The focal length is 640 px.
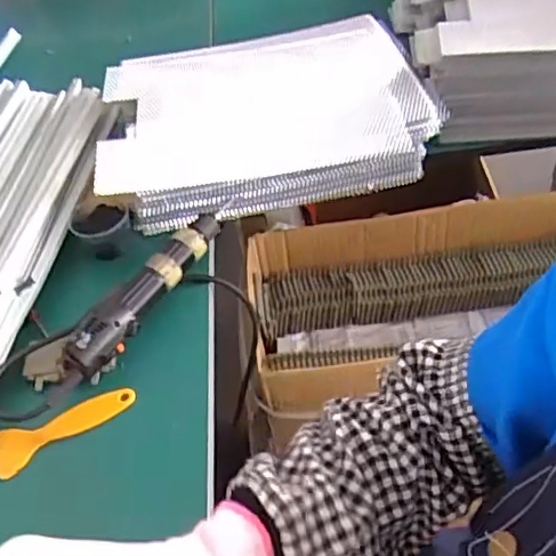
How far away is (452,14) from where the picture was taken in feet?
2.575

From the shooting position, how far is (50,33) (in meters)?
1.055

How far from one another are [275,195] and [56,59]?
0.566 meters

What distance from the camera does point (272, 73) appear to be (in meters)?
0.798

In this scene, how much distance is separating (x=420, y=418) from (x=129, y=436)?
0.346m

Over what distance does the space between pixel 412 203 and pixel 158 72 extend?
44.5cm

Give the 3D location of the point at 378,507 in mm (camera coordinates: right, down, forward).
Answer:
(59, 135, 374)

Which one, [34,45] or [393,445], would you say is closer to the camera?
[393,445]

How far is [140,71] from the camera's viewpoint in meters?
0.770

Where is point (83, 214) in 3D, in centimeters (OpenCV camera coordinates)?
(-21.9, -7.2, 73.1)

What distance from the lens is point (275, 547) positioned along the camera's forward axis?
0.312 metres

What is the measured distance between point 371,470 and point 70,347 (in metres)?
0.330

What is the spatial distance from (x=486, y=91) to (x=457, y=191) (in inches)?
12.60

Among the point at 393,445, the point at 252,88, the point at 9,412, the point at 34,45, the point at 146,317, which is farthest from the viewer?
the point at 34,45

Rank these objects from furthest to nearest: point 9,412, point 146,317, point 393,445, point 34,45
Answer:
point 34,45 > point 146,317 > point 9,412 > point 393,445

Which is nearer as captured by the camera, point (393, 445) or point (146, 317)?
point (393, 445)

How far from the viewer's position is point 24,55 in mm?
1059

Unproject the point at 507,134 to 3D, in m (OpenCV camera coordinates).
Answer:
(0.267, -0.167, 0.745)

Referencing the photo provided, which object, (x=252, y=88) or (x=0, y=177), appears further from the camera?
(x=252, y=88)

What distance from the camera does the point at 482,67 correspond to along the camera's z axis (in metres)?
0.685

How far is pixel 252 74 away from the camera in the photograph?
2.601 feet

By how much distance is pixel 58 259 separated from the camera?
0.690 meters

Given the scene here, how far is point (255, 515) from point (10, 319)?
15.65 inches
